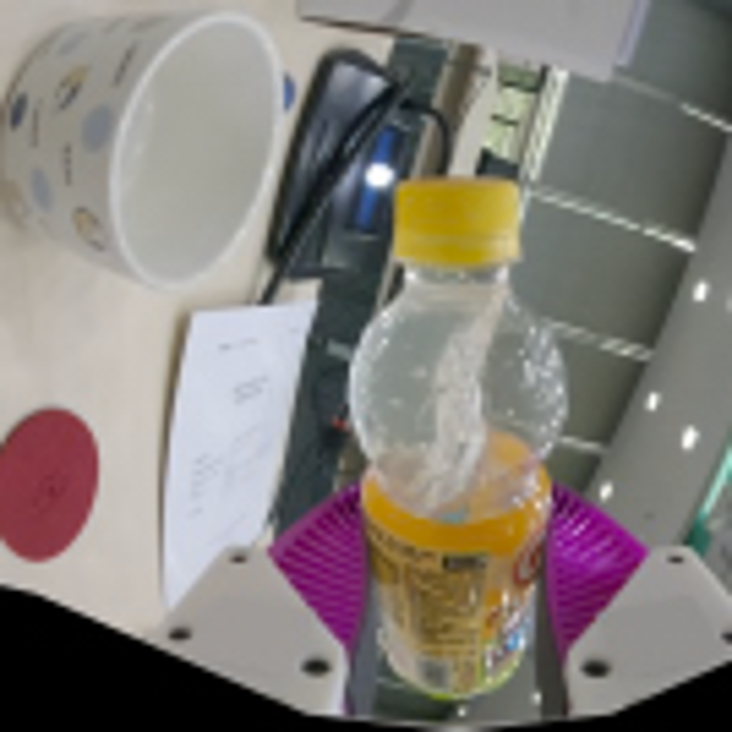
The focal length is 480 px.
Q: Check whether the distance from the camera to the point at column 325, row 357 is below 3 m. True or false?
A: true
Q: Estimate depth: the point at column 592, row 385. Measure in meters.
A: Around 5.172 m.
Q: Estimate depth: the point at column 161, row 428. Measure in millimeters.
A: 308 mm from the camera.
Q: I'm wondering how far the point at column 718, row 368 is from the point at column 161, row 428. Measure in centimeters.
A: ~415.2 cm
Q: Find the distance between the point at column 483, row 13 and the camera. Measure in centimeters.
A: About 22.1 cm.
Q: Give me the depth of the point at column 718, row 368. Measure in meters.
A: Roughly 3.171 m.
